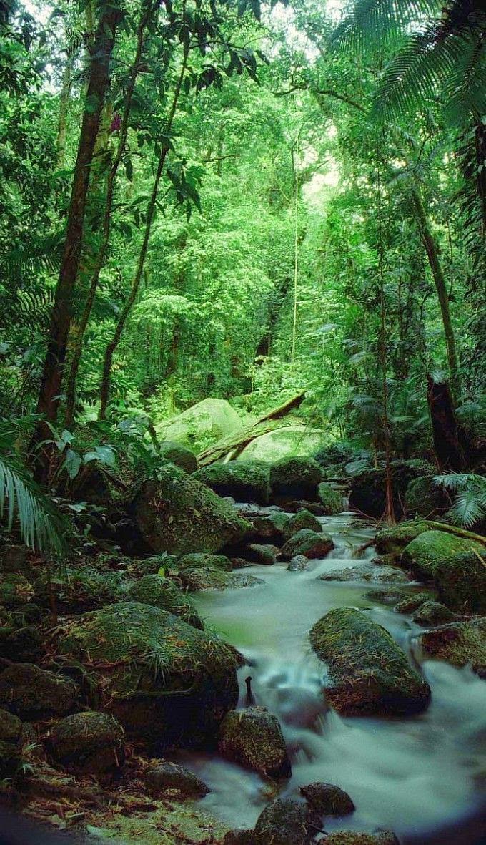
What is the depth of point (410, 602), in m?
5.469
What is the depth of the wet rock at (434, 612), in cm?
513.7
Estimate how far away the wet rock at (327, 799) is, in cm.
276.4
